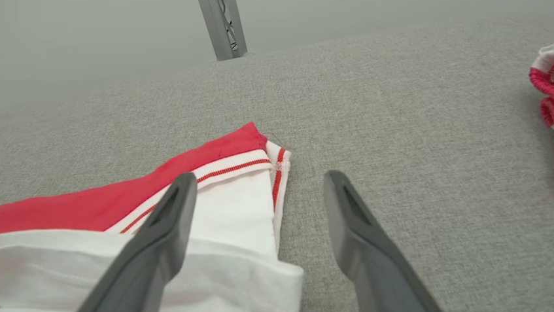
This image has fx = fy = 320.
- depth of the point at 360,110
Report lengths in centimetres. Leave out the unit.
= 24.6
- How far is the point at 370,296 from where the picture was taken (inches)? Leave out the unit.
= 2.9
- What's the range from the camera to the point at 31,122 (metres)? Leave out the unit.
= 0.320
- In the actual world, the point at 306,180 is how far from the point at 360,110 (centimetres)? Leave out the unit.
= 7.8
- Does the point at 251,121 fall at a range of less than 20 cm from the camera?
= No
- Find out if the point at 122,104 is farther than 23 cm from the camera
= Yes
